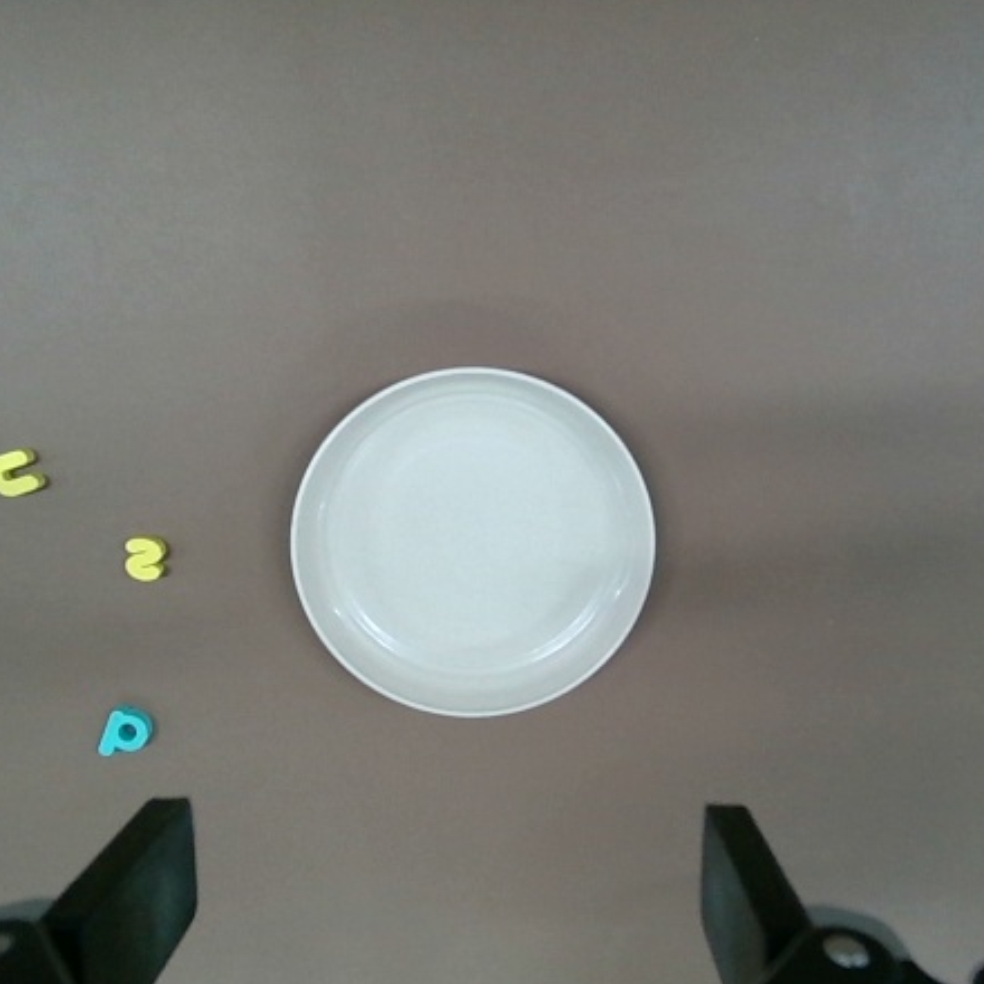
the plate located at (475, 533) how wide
Around 0.197m, I'd say.
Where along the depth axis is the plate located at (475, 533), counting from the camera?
The camera is 0.490m from the plate located at (475, 533).
